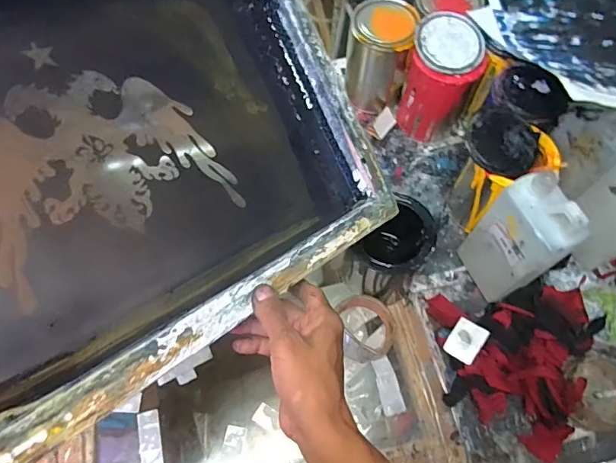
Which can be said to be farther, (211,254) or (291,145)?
(291,145)

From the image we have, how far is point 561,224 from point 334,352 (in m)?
0.304

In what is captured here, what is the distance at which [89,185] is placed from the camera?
36.1cm

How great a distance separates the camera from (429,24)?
0.655 metres

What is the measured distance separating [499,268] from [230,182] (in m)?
0.372

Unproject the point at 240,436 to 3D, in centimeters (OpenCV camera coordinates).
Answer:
(-8.7, 26.8, 56.5)

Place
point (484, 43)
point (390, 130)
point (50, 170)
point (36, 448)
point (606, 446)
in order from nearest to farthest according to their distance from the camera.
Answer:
point (36, 448) < point (50, 170) < point (606, 446) < point (484, 43) < point (390, 130)

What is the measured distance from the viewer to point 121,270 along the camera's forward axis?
36.2 centimetres

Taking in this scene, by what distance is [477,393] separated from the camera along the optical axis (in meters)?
0.571

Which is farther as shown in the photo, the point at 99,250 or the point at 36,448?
the point at 99,250

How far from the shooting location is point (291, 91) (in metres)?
0.489

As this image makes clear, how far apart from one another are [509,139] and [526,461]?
41.2 centimetres

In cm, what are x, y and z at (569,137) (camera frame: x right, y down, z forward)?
(34.8, -12.4, 58.2)

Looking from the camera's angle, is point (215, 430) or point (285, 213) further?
point (215, 430)

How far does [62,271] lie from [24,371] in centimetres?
7.4

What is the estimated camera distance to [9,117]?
0.339 metres

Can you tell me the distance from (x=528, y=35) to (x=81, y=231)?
2.103 feet

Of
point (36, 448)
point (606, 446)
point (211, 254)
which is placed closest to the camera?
point (36, 448)

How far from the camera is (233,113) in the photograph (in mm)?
445

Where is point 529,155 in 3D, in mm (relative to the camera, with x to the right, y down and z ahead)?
(287, -97, 566)

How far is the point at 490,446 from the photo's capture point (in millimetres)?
556

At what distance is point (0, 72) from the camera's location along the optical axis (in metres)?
0.340

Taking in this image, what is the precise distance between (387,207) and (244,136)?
170 millimetres
